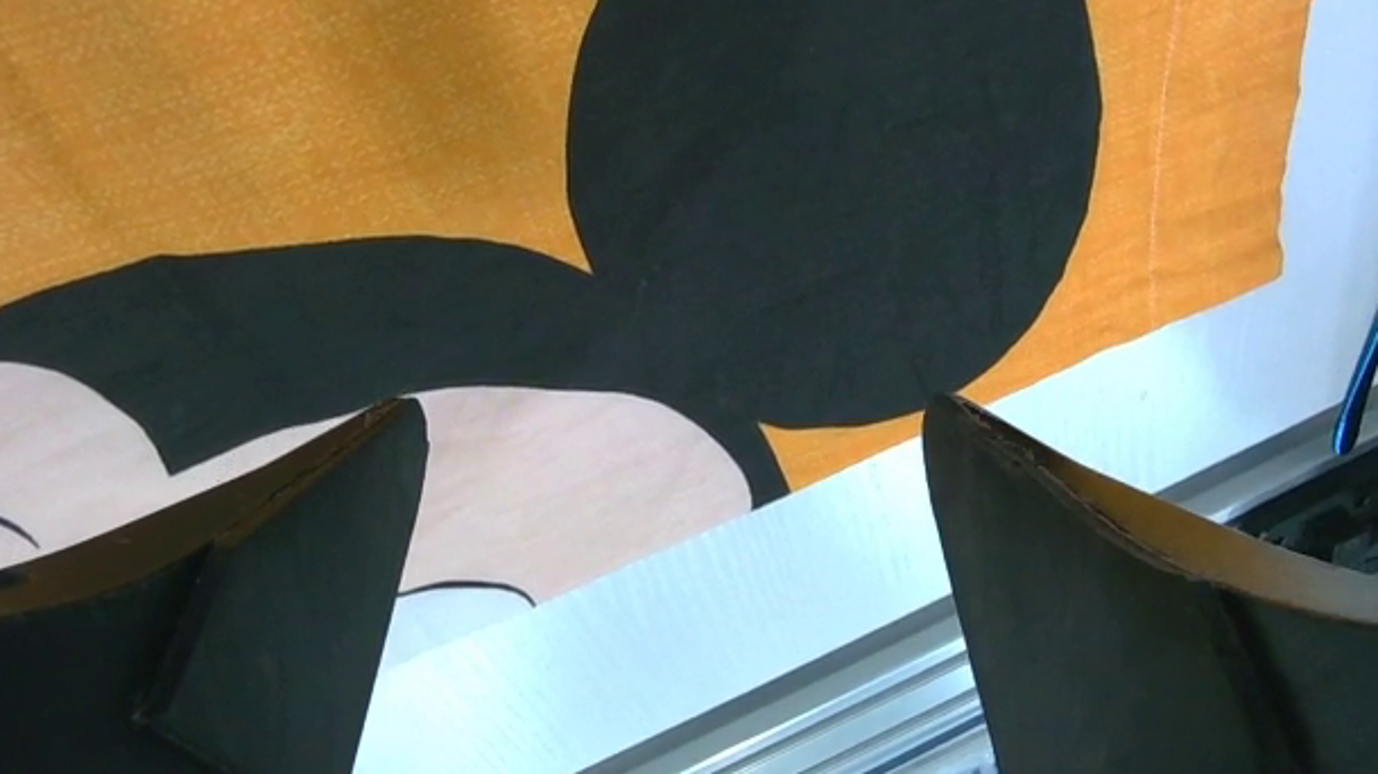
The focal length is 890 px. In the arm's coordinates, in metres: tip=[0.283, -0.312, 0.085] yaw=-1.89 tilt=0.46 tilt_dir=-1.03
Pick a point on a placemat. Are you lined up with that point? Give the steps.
Placemat: pixel (272, 10)
Where the gripper would land: (586, 251)
Gap right in the picture ≈ -0.055 m
Gap up in the picture ≈ 0.059 m
Picture right, in the arm's axes = (cos(yaw), sin(yaw)) = (cos(-1.89), sin(-1.89)) = (-0.314, -0.949)
Picture up, in the arm's axes = (-sin(yaw), cos(yaw)) = (0.949, -0.314)
Move = gap right × picture right + gap up × picture up = -0.055 × (-0.314, -0.949) + 0.059 × (0.949, -0.314) = (0.073, 0.034) m
New position = tip + move = (0.283, -0.312) + (0.073, 0.034) = (0.356, -0.278) m
Length of the move = √(0.073² + 0.034²) = 0.081 m
Lined up (within 0.02 m)? 0.081 ≥ 0.02, so no
